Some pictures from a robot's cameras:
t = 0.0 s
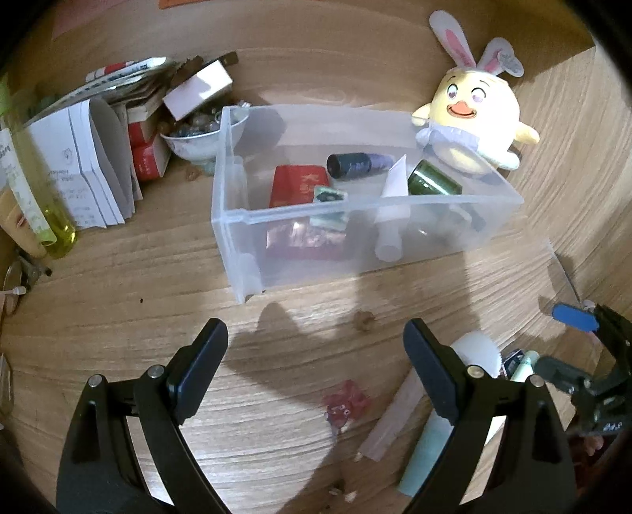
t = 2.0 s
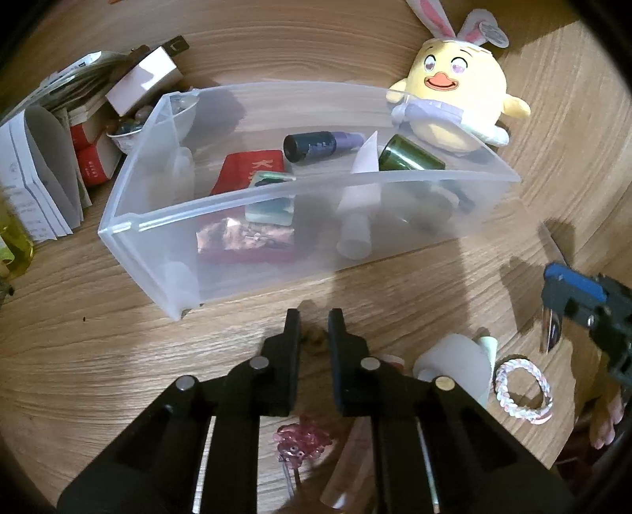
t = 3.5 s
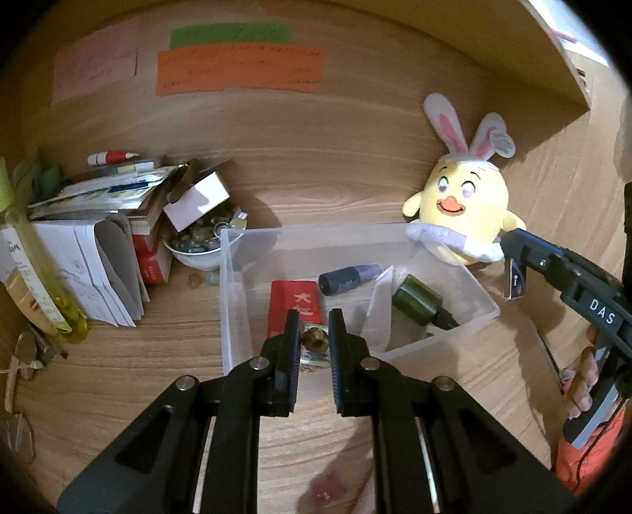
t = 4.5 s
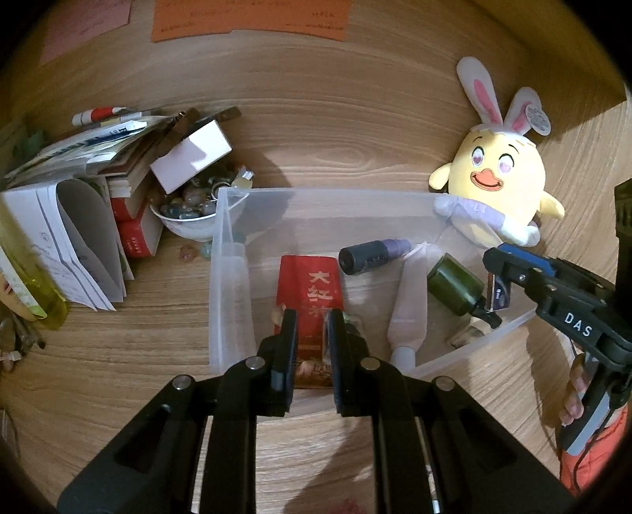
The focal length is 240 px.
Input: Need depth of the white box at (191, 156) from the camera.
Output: ~178 mm
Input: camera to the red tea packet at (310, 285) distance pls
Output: ~206 mm
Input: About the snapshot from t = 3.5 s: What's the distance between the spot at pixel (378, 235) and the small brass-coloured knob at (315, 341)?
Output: ~197 mm
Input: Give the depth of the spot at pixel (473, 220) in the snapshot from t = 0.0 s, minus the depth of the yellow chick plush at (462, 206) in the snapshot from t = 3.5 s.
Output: -133 mm
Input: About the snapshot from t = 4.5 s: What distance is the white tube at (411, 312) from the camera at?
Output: ~193 mm
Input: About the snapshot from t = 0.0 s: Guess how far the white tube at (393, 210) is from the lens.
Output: ~128 mm
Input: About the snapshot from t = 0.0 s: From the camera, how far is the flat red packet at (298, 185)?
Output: ~225 mm
